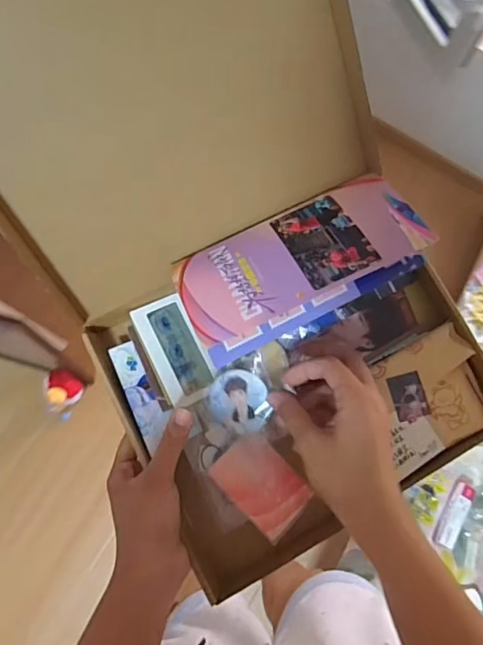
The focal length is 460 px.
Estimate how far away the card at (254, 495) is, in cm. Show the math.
Endpoints: (228, 448), (295, 519)
Actual size ~ 8.7 cm
Apparent size = sqrt((295 - 228)**2 + (519 - 448)**2) = 98 px
Depth = focal length * actual size / apparent size = 460 * 8.7 / 98 = 40.8 cm
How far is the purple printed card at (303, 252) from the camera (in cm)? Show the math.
Endpoints: (186, 314), (407, 203)
Actual size ~ 20.8 cm
Apparent size = sqrt((407 - 186)**2 + (314 - 203)**2) = 247 px
Depth = focal length * actual size / apparent size = 460 * 20.8 / 247 = 38.7 cm
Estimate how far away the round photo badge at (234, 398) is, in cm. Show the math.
Endpoints: (238, 369), (238, 434)
Actual size ~ 5.7 cm
Apparent size = 434 - 369 = 65 px
Depth = focal length * actual size / apparent size = 460 * 5.7 / 65 = 40.3 cm
